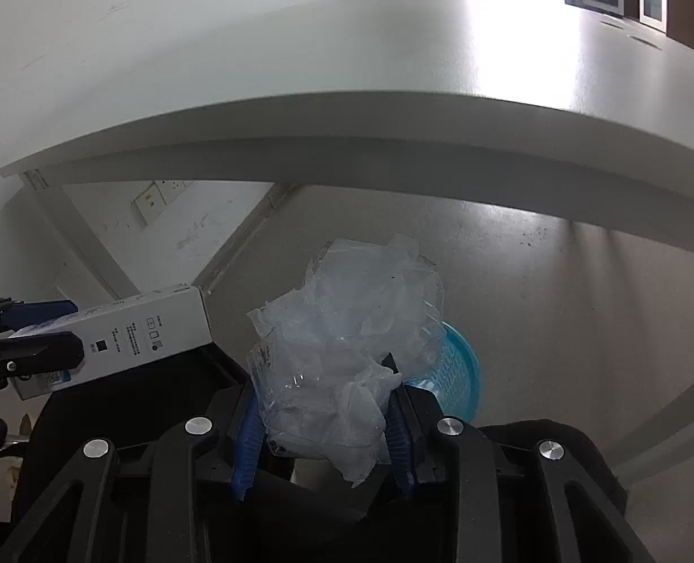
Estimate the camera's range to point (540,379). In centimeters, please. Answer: 74.2 centimeters or so.
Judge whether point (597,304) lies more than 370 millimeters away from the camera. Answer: Yes.
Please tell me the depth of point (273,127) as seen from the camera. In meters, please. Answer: That's 0.155 meters.
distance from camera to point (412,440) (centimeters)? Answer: Roughly 8.1 centimeters.
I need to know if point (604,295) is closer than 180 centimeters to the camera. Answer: Yes.
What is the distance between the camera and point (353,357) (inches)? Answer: I'd say 4.6 inches.
